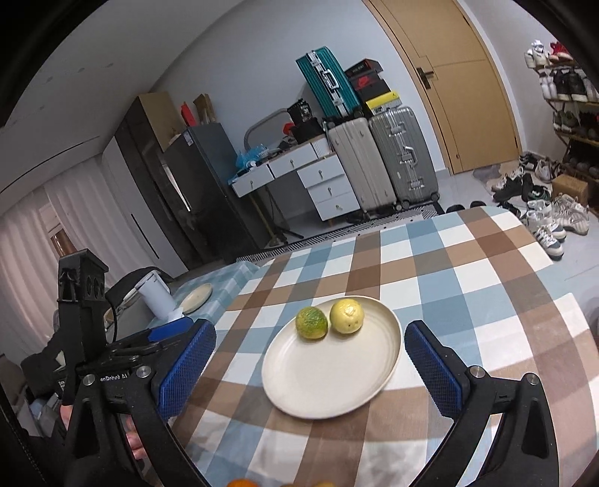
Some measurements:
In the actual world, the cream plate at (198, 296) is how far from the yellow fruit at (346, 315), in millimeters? My estimate is 907 millimeters.
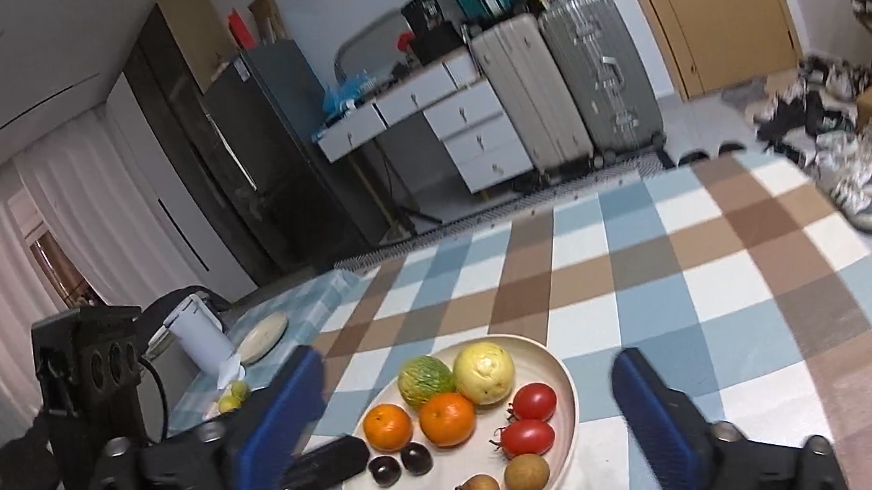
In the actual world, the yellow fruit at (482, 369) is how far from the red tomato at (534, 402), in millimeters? My estimate is 50 millimeters.
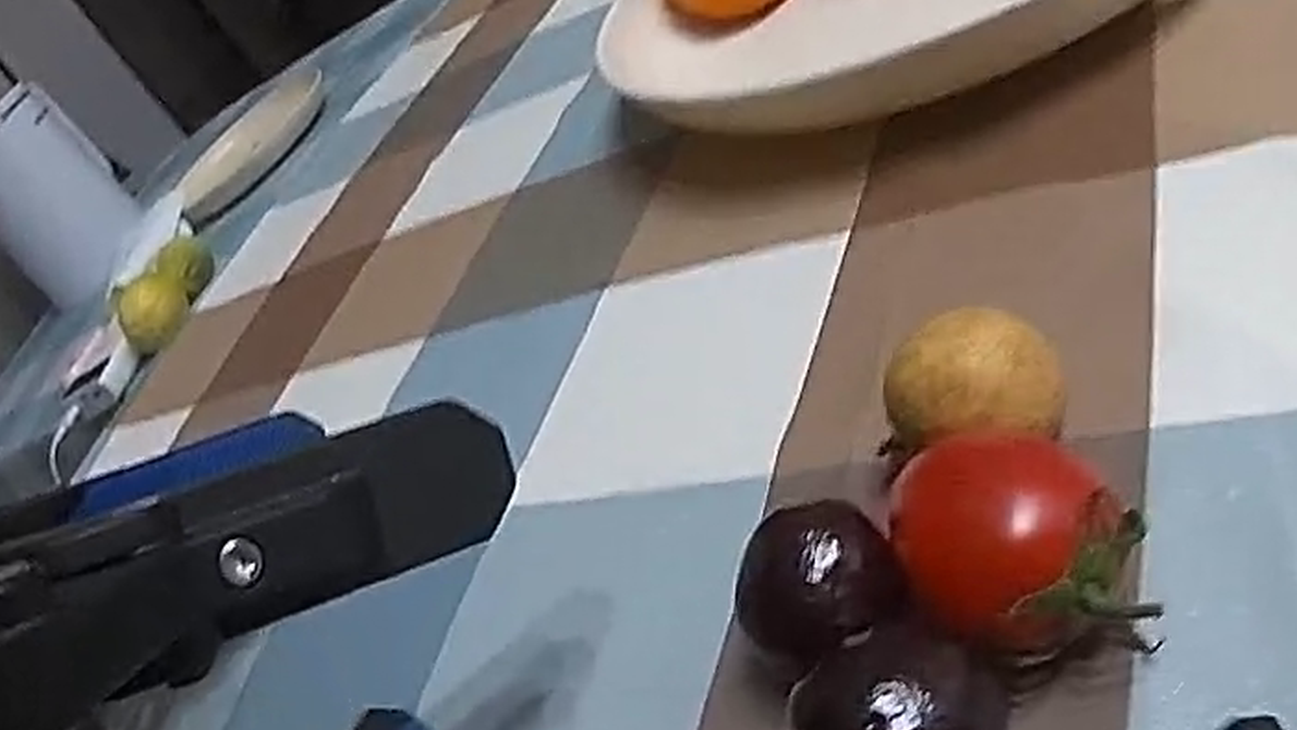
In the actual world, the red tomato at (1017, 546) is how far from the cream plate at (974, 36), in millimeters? My estimate is 135 millimeters.
